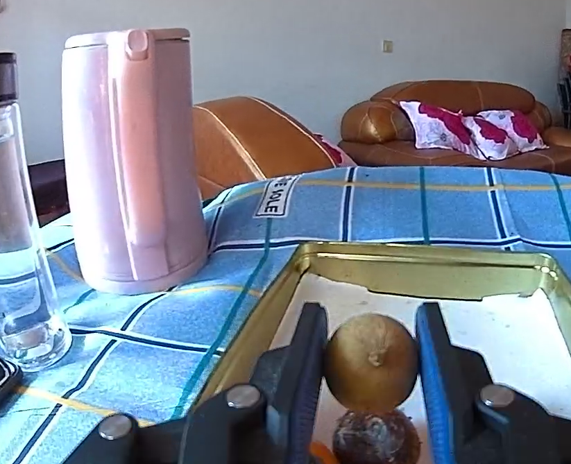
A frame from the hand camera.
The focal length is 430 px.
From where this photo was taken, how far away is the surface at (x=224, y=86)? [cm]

The surface at (x=224, y=86) sits about 241.4 cm away.

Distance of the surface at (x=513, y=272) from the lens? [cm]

Its depth is about 28.6 cm.

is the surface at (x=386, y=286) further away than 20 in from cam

No

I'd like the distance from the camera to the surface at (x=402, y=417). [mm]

That's 180 mm.

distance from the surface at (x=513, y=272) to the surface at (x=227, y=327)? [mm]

Around 218 mm.

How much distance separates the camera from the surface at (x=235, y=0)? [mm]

Close to 2249 mm.

